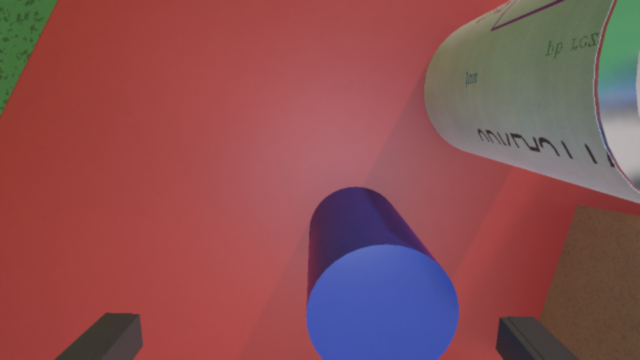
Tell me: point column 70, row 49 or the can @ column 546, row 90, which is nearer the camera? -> the can @ column 546, row 90
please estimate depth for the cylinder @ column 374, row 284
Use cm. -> 11.6 cm
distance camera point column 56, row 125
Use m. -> 0.186 m
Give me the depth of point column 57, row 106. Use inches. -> 7.2 in
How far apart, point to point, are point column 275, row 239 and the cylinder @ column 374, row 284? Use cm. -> 9.4 cm
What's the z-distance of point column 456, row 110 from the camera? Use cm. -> 14.3 cm
